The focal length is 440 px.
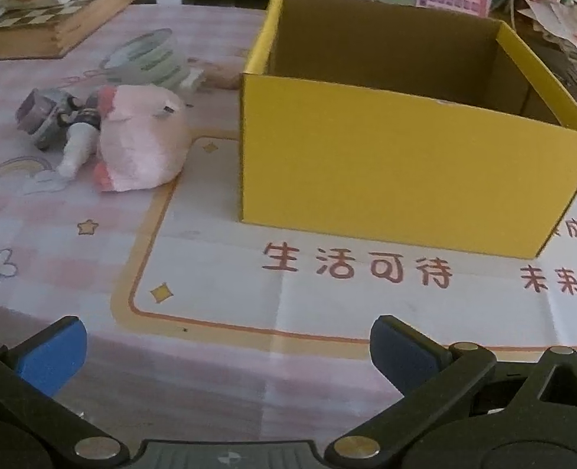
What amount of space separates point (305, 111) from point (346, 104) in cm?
2.5

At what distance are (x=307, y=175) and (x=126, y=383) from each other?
0.178 metres

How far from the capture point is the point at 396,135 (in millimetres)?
254

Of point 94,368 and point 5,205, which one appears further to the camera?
point 5,205

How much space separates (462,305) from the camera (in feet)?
0.951

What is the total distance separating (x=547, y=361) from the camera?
0.262 ft

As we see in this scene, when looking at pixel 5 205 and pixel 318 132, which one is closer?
pixel 318 132

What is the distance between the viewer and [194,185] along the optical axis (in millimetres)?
348

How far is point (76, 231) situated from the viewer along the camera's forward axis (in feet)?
0.991

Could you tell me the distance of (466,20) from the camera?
1.267 feet

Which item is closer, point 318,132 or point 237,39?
point 318,132

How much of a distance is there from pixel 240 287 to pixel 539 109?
0.283 m

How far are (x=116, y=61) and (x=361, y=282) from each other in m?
0.342

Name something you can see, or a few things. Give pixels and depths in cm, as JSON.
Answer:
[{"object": "yellow box", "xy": [413, 162], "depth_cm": 26.7}]

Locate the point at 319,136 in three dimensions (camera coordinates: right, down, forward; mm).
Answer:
(19, -58, 260)

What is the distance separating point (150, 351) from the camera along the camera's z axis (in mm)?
248

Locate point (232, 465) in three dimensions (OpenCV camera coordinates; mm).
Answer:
(-7, 31, 54)

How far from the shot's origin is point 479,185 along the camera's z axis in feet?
0.901
